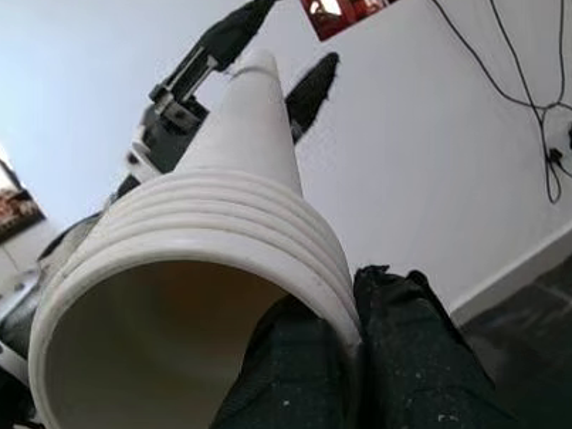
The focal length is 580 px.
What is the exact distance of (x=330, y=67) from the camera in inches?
11.93

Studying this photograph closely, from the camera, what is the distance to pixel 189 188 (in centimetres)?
8.5

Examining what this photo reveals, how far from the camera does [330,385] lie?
0.065m

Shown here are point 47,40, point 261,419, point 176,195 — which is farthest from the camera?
point 47,40

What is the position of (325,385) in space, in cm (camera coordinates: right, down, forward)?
(0.5, 1.9, 6.4)

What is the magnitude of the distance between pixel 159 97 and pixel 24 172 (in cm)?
89.4

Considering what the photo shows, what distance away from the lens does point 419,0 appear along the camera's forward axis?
1233mm

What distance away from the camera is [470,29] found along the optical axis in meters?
1.260

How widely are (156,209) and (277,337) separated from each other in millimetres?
25

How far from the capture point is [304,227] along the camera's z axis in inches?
3.43

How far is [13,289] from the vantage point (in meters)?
0.302

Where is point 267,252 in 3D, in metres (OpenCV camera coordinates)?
(-0.002, 0.005, 0.076)

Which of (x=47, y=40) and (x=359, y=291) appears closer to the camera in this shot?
(x=359, y=291)

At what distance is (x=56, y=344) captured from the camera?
8.7 cm

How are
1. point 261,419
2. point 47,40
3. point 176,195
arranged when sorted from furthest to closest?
point 47,40, point 176,195, point 261,419

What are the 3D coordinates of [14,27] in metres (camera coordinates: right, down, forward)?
(-0.497, -0.341, 1.063)

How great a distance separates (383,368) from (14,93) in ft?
3.819

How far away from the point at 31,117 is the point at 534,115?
1.075 meters

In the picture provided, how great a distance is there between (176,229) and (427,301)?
36mm

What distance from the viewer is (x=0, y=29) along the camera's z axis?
3.477 ft

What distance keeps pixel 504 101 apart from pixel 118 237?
1.351m

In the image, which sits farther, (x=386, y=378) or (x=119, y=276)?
(x=119, y=276)
